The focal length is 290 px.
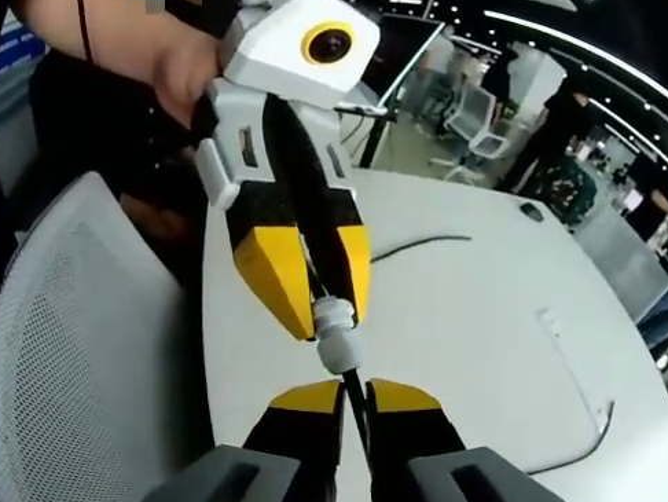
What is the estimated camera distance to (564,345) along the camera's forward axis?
42.3 centimetres

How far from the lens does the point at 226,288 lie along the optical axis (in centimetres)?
34.2

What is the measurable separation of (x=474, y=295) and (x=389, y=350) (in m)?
0.214

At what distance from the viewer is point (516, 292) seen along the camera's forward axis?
49.8cm

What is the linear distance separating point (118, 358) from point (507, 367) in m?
0.503

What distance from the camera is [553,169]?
2.110 metres

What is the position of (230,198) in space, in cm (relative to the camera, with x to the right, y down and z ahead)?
(-4.1, -2.0, 10.9)

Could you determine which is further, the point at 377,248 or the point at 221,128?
the point at 377,248

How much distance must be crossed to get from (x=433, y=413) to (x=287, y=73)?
0.155 meters

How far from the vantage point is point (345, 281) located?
0.424 ft

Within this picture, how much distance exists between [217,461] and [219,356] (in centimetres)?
25.6

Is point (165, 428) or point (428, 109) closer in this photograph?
point (165, 428)

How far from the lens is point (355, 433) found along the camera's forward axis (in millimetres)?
257

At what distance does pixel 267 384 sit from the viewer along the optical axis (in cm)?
27.3

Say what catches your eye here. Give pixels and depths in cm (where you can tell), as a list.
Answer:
- cable [356,400]
- gland [334,341]: 11.1 cm

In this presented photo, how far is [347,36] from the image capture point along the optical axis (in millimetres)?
114

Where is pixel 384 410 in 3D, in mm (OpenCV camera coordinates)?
(15, 50, 80)
